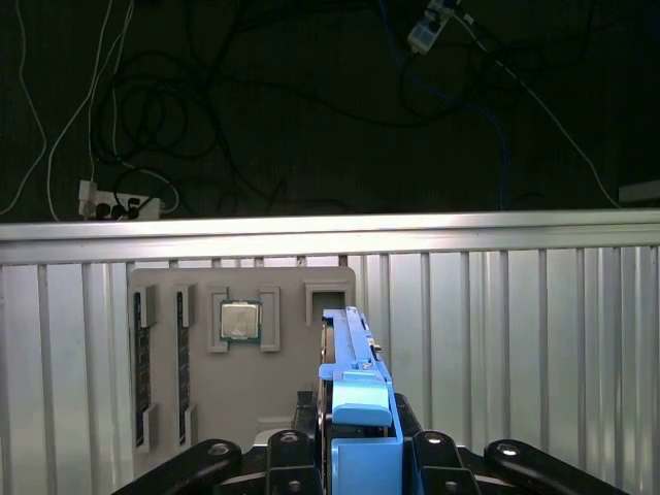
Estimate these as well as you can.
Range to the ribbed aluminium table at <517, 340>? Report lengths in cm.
40.6 cm
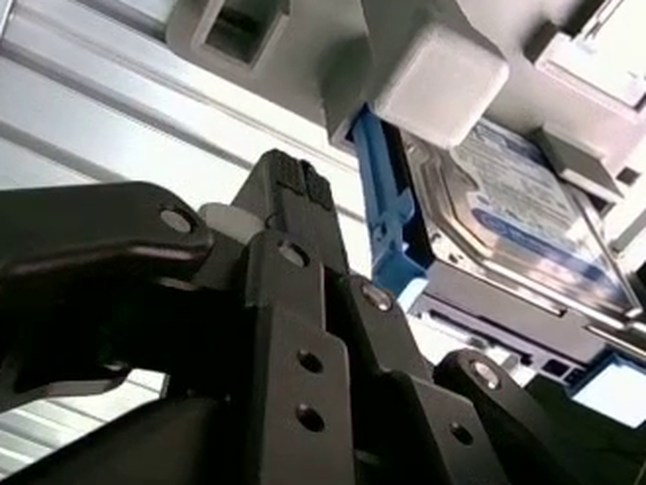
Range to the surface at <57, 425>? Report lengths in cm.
47.0 cm
